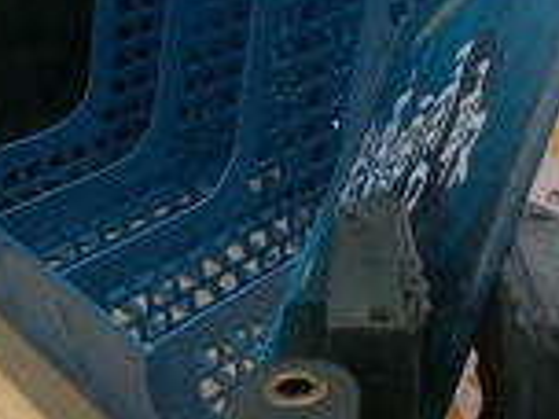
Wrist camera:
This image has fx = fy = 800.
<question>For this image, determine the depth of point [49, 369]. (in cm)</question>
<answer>49.5</answer>
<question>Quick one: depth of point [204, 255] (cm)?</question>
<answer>48.3</answer>
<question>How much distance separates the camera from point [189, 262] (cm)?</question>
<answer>47.3</answer>
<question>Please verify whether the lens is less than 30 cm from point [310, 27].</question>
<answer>Nope.</answer>
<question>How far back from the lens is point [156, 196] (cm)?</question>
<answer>54.7</answer>
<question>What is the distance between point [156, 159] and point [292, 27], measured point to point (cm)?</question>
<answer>13.6</answer>
